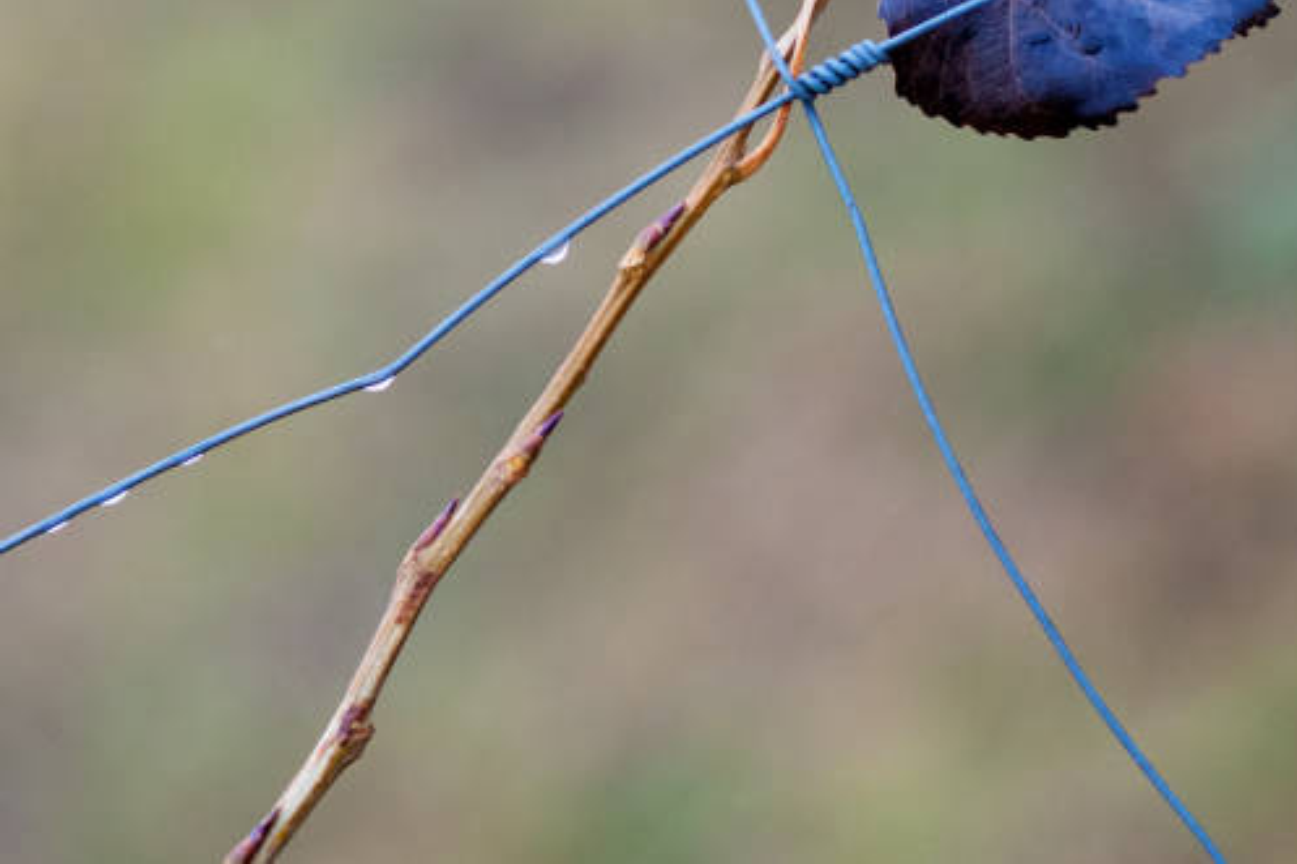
**Question:** Can you tell how far the twisted wire knot is from the camera (millimeters)? Number only.
**Answer:** 402

**Question:** Please tell me the depth of the diagonal wire near [776, 50] as seen from the camera. Use millimeters. Number only.
**Answer:** 396

**Question:** How far away from the viewer does the bare branch sit (millimeters)? Number only.
**Answer:** 395

**Question:** Estimate the real-world distance between pixel [992, 82] and the twisted wire knot near [839, 69]. Use millimeters. Number only.
**Answer:** 27

**Question:** Depth reading at pixel [992, 82] (millimeters)? Number only.
**Answer:** 417

**Question:** Depth reading at pixel [1029, 32] (millimeters)? Number only.
**Answer:** 417

